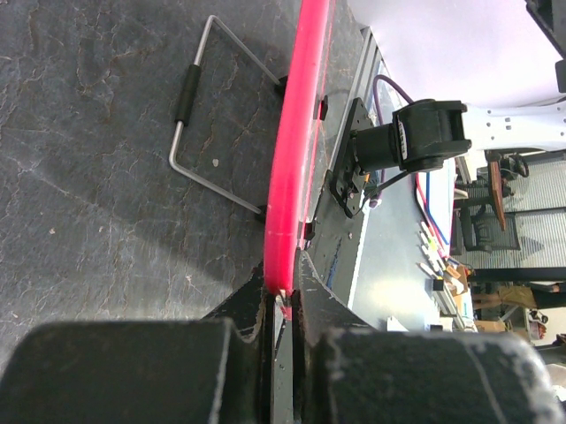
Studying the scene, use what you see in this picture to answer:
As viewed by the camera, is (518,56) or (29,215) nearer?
(29,215)

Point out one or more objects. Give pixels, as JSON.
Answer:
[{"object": "wire stand", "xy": [187, 94]}]

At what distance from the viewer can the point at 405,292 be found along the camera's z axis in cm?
65.2

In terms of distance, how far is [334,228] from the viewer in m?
0.451

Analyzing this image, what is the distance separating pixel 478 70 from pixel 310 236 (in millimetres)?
578

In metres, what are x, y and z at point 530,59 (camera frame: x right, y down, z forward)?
(0.462, -0.293, 0.656)

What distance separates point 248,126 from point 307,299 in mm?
267

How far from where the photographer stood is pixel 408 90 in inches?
30.58

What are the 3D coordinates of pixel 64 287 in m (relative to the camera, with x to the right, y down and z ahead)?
(-0.123, 0.041, 0.188)

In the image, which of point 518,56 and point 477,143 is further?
point 518,56

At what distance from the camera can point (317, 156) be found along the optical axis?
0.441 meters

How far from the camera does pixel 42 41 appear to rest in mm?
193

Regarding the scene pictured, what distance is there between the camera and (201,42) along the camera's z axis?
29.3 cm

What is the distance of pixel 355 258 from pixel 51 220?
0.381 meters

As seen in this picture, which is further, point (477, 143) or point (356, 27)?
point (356, 27)

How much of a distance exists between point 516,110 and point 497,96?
358mm

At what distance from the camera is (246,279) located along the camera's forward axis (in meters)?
0.108

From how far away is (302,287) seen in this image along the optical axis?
10.1 cm
